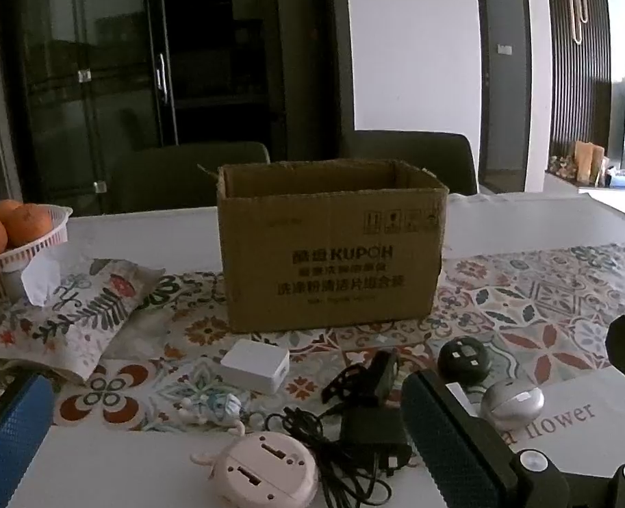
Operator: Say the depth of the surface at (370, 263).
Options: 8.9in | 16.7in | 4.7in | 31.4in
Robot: 16.7in
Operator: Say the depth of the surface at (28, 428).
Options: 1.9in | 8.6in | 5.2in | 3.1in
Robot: 3.1in
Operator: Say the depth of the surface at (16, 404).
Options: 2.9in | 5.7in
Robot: 2.9in
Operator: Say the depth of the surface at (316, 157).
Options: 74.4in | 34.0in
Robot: 74.4in
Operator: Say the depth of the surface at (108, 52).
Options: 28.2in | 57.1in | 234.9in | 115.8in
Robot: 57.1in
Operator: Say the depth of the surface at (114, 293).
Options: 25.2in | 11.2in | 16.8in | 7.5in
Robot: 16.8in
